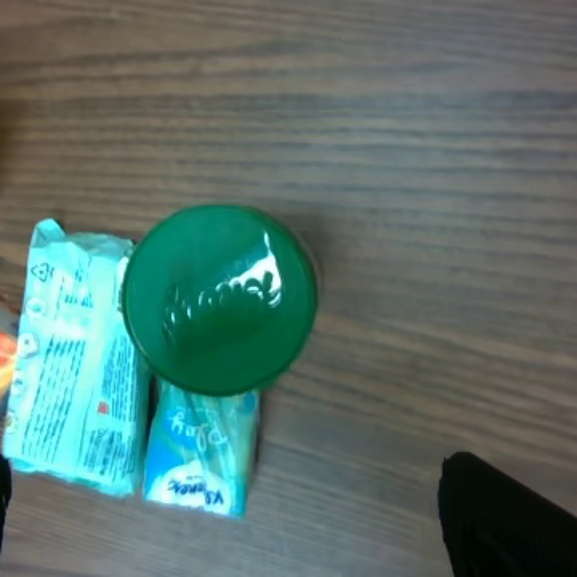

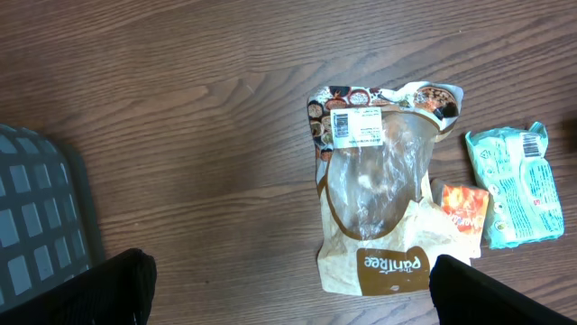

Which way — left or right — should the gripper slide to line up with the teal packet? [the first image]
Left
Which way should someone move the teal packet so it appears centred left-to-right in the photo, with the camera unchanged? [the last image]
Left
